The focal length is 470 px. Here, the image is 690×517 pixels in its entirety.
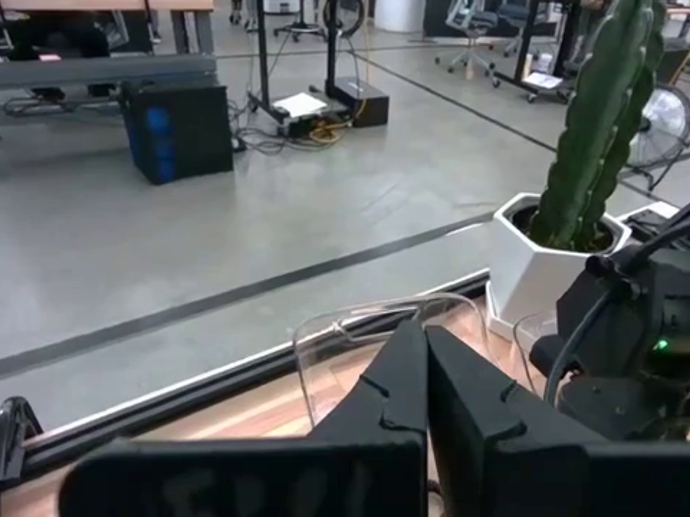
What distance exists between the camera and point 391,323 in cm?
53.5

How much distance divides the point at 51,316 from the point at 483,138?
2.902 m

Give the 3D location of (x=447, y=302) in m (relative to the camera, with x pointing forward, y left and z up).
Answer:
(0.563, -0.127, -0.054)

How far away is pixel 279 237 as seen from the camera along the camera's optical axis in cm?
227.8

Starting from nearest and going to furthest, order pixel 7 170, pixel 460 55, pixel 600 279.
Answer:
1. pixel 600 279
2. pixel 7 170
3. pixel 460 55

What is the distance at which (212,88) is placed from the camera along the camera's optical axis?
249.0cm

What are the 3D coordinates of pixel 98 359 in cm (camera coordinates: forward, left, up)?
(161.8, 81.7, -33.8)

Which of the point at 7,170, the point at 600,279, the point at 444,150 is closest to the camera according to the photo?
the point at 600,279

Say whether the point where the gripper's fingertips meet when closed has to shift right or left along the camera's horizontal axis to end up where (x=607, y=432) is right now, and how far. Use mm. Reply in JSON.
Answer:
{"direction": "right", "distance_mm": 137}

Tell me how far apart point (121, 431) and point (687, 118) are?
3.483m

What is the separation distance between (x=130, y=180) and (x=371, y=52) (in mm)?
3446

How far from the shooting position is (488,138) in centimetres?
343.2

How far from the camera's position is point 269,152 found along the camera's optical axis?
3041mm

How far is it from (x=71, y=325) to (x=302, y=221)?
1.092m

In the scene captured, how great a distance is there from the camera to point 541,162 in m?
3.130

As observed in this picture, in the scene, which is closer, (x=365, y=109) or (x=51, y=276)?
(x=51, y=276)

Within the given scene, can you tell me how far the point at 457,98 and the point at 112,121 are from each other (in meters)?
2.789

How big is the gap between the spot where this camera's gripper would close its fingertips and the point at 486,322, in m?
0.469

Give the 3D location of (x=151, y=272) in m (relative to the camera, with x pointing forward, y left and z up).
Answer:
(2.017, 0.801, -0.057)

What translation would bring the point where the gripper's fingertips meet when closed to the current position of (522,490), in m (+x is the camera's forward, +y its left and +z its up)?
(-0.057, 0.000, -0.006)

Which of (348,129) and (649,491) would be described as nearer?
(649,491)

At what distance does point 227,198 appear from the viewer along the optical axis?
255.2cm

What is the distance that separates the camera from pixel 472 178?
288.6 centimetres

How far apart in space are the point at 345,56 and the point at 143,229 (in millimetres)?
3265

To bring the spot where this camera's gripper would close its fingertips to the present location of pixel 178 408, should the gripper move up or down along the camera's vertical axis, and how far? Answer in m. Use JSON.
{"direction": "down", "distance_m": 0.116}

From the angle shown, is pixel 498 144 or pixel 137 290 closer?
pixel 137 290

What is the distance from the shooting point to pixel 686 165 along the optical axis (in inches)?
120.95
